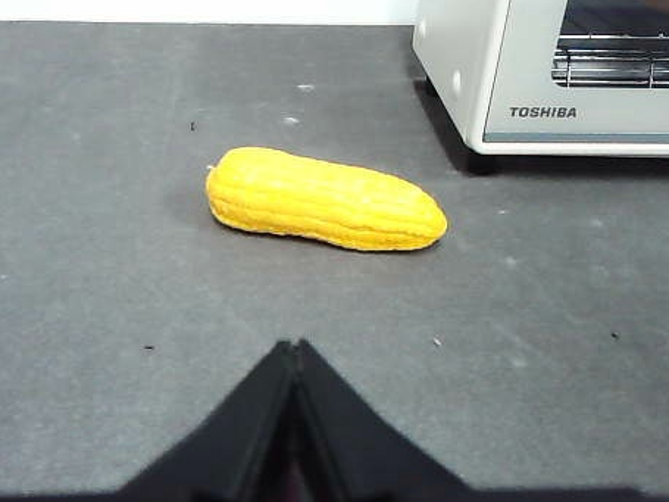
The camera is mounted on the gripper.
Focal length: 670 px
[request] quick check: the surface at 34,171 or the corn cob near 324,199 closer to cam?
[reply] the corn cob near 324,199
[request] farther from camera: the surface at 378,374 than the surface at 378,53?
[reply] no
[request] The surface at 237,44 is how far from the camera in inches? No need to be exact.
[reply] around 26 inches
[request] Camera-to-surface at 96,362 range in inches? No need to be exact.
[reply] around 11 inches
[request] What is the distance between the camera and the surface at 494,127 in inches? No need to be exact.
[reply] around 16 inches
[request] Distance, the corn cob near 324,199 to the surface at 378,53 in inches? No need to be exact.
[reply] around 14 inches
